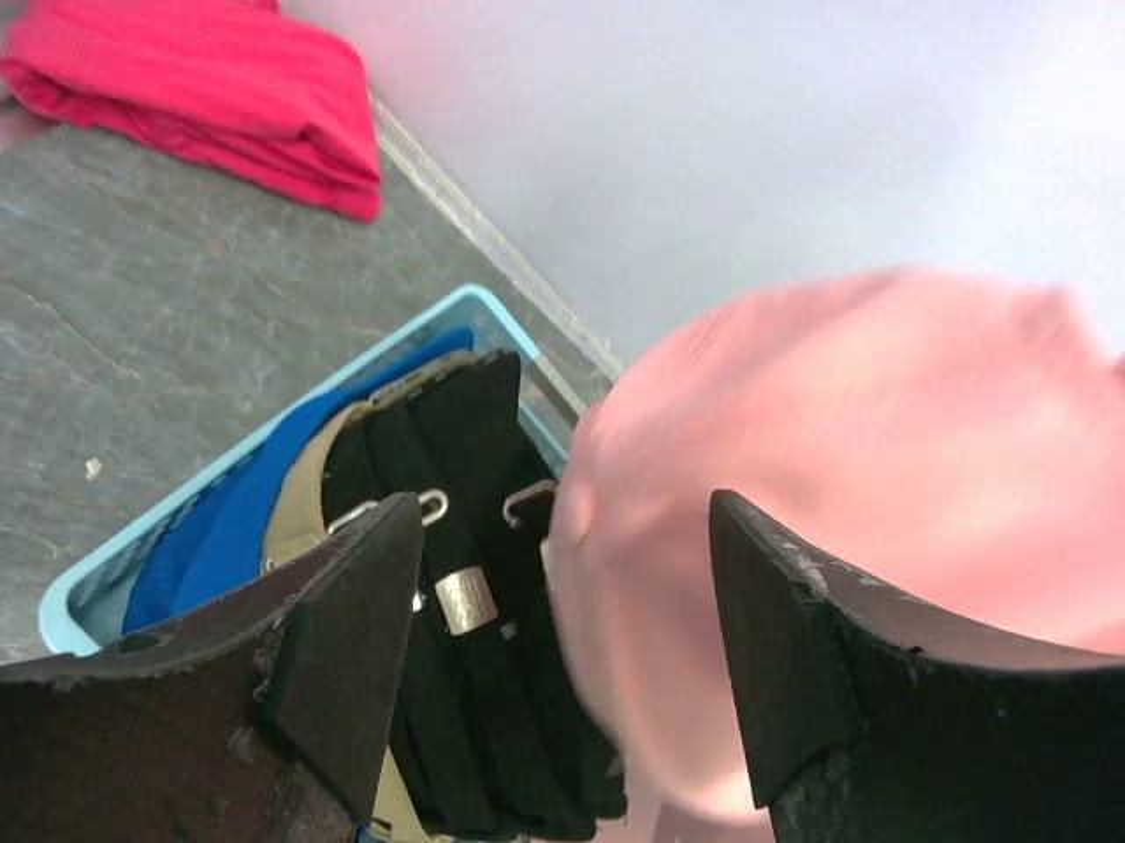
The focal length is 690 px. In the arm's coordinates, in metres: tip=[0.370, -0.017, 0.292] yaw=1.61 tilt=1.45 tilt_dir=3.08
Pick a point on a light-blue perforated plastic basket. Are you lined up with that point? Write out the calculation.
Light-blue perforated plastic basket: pixel (76, 631)
Spot straight below the gripper: (190, 683)
Error right in the image ≈ -0.061 m
Error up in the image ≈ 0.000 m
Image right, in the arm's axes = (cos(yaw), sin(yaw)) = (cos(1.61), sin(1.61)) = (-0.039, 0.999)
Image up, in the arm's axes = (-sin(yaw), cos(yaw)) = (-0.999, -0.039)
Move = error right * image right + error up * image up = -0.061 * (-0.039, 0.999) + 0.000 * (-0.999, -0.039) = (0.002, -0.061) m
New position = tip + move = (0.370, -0.017) + (0.002, -0.061) = (0.372, -0.078) m
Distance to move = sqrt(0.002^2 + (-0.061)^2) = 0.061 m
Lined up (within 0.02 m)? 0.061 >= 0.02, so no
